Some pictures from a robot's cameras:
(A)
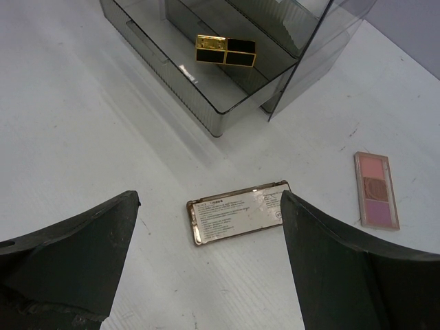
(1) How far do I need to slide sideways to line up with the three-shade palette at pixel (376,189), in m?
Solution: right: 0.213 metres
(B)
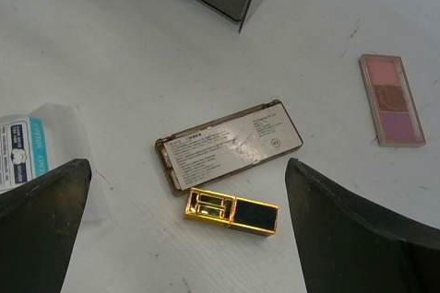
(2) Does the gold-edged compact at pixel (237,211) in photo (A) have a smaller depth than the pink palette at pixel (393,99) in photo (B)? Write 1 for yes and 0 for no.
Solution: 1
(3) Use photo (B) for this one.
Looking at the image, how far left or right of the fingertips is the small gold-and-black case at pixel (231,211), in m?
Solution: right: 0.030 metres
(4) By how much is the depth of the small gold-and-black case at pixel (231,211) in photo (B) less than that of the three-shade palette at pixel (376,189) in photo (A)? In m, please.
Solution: 0.068 metres
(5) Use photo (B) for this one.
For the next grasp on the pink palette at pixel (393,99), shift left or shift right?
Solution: right
